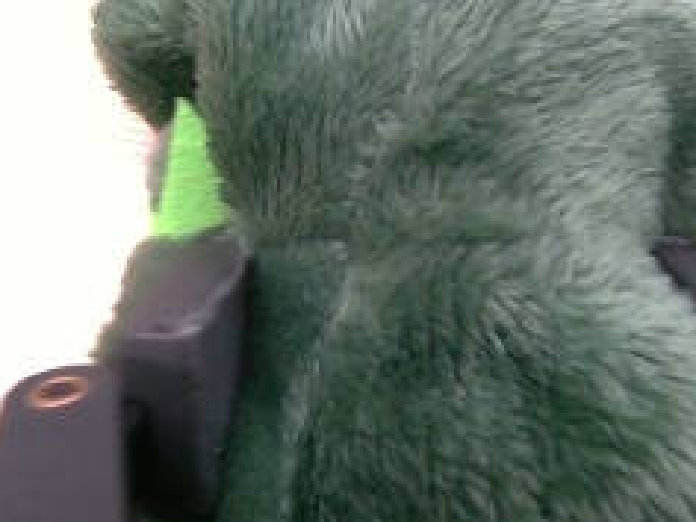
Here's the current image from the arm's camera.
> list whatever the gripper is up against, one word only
plush
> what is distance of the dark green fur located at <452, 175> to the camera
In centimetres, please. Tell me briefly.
It's 7.1 centimetres away.
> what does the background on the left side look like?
plain, bright white
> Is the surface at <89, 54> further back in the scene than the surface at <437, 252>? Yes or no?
yes
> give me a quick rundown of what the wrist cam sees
A dark green furry plush fills most of the frame, very close to the camera. Dark gripper parts are at the lower left, one with a copper-coloured ring, and a bright lime green piece sticks out just above them. The background on the left is washed-out white.
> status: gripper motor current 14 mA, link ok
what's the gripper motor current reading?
14 mA
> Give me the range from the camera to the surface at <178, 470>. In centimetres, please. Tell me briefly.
Roughly 6.7 centimetres from the viewpoint.
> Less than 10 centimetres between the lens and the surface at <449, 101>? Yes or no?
yes
